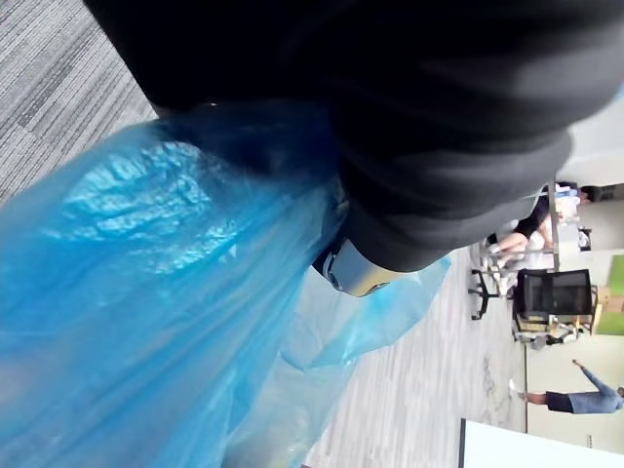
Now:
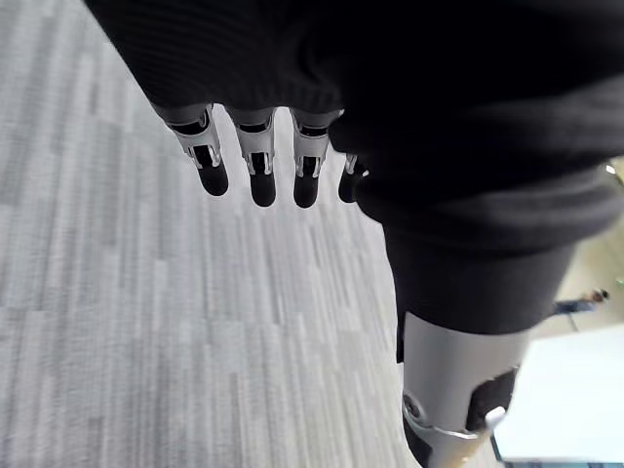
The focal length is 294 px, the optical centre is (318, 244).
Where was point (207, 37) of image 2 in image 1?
on the gripper
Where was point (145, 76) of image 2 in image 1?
on the gripper
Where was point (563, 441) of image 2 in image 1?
out of view
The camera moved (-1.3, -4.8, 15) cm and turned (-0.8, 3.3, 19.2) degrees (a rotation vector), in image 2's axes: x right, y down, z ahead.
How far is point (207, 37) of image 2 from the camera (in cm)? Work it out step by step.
In image 1: it moves with the camera, so can't triangulate
Depth by eye: about 6.4 cm
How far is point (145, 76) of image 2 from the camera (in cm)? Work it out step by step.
In image 1: it moves with the camera, so can't triangulate
Depth by eye: about 8.0 cm
